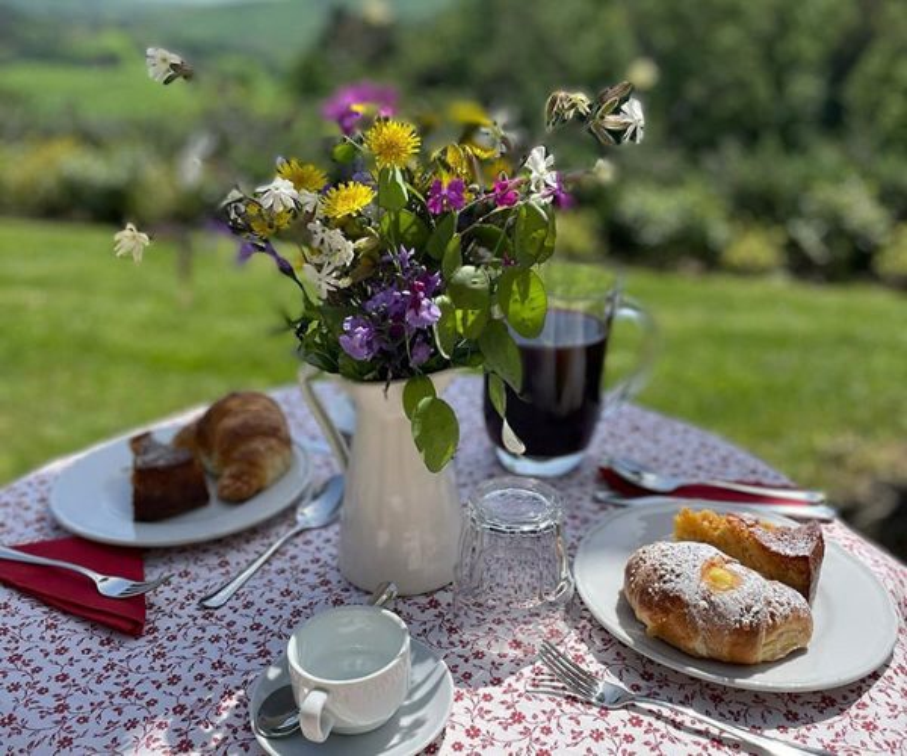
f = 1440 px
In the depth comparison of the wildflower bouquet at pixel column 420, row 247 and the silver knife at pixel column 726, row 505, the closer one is the wildflower bouquet.
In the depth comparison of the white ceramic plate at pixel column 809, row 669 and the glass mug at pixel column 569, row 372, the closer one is the white ceramic plate.
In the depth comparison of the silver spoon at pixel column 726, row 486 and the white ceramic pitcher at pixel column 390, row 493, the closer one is the white ceramic pitcher.
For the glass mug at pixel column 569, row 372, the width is 0.106 m.
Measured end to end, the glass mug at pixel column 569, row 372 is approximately 0.173 m.
